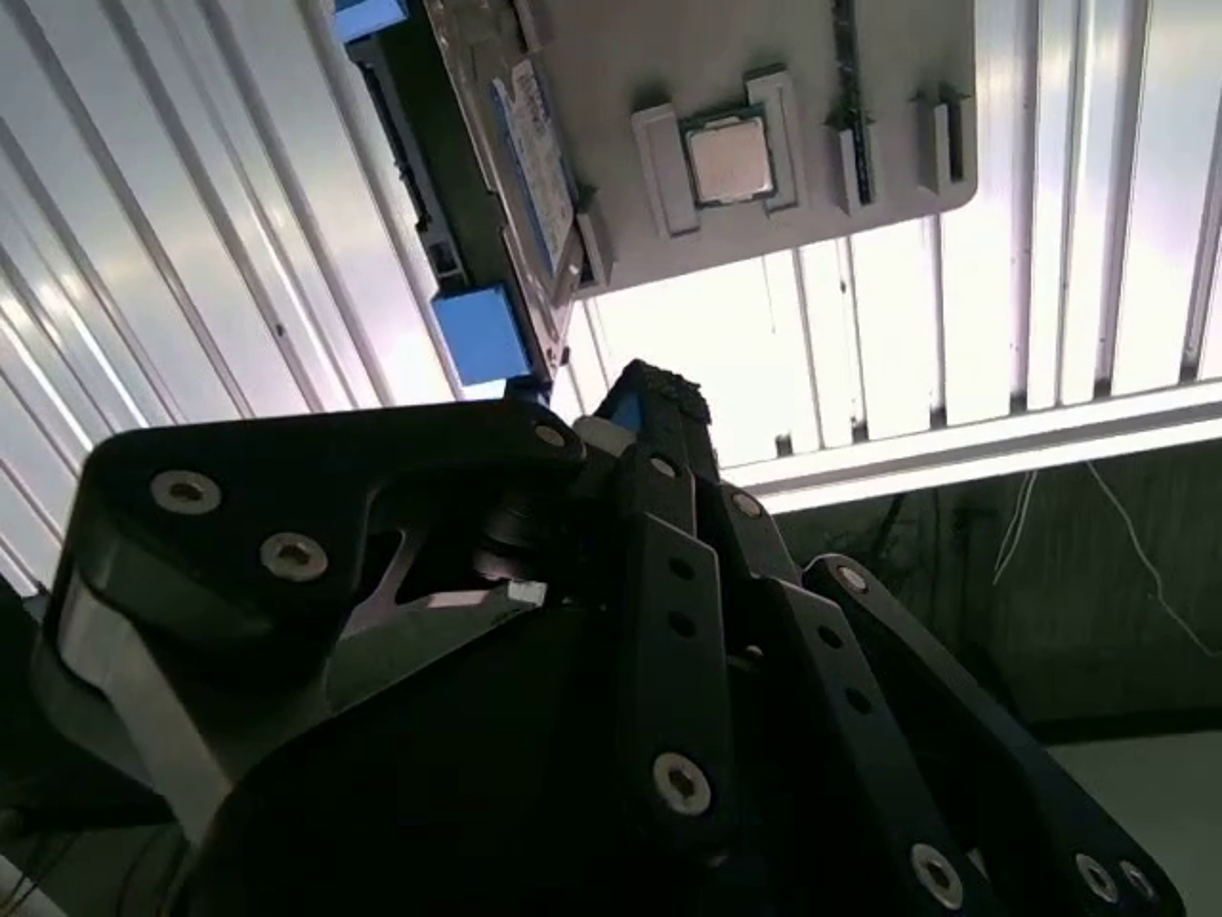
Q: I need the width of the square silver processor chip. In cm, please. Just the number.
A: 3.1
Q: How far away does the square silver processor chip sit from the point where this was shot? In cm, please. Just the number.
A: 31.3
